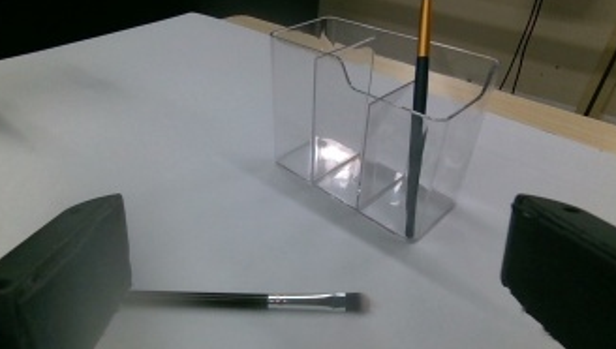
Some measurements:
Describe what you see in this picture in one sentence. A dark-handled brush lies on a white tabletop between two black gripper fingers, in front of a clear divided holder with a slim orange and dark stick-like item standing in it.
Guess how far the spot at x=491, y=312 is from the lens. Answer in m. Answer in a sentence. The estimated depth of the spot at x=491, y=312 from the camera is 0.214 m.
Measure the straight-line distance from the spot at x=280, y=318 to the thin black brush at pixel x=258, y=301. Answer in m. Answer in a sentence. The straight-line distance between the spot at x=280, y=318 and the thin black brush at pixel x=258, y=301 is 0.014 m.
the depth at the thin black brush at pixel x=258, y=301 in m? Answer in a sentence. The estimated depth of the thin black brush at pixel x=258, y=301 from the camera is 0.210 m.
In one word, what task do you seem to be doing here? Organizing
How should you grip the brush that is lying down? Gently, by its handle
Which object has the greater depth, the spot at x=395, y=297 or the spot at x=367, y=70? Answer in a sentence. Between the spot at x=395, y=297 and the spot at x=367, y=70, the object deeper in the scene is the spot at x=367, y=70.
